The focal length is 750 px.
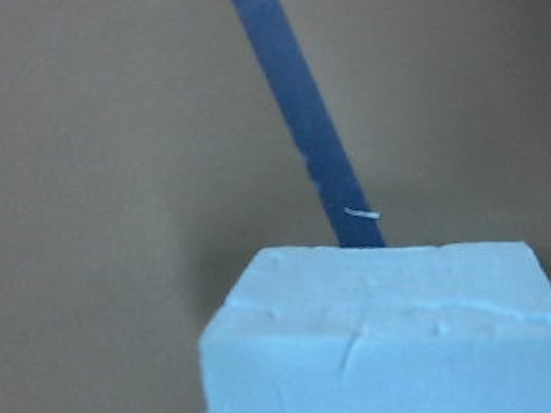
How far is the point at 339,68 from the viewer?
0.170 metres

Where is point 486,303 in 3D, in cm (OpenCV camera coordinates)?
(3.7, 1.7, 12.8)

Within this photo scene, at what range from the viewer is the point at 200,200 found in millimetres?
181

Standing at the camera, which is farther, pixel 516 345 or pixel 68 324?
pixel 68 324

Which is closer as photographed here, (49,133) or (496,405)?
(496,405)

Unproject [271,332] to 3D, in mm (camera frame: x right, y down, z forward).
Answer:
(-1, 20, 122)

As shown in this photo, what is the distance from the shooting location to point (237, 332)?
0.405 ft

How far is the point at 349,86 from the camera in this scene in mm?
170

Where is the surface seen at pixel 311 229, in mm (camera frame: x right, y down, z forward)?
(9, 5, 177)

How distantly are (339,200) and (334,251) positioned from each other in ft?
0.041

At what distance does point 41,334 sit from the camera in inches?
7.64

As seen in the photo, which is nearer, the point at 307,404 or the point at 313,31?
the point at 307,404

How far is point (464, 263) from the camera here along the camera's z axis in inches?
6.11

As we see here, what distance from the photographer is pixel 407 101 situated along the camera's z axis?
16.8cm

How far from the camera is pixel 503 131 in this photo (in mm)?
166

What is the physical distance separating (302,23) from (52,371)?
105 mm

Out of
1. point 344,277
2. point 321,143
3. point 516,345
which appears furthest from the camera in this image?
point 321,143

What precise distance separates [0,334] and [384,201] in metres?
0.100

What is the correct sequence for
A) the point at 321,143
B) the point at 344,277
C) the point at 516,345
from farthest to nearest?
the point at 321,143 → the point at 344,277 → the point at 516,345

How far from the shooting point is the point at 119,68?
179mm

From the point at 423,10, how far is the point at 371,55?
15 millimetres
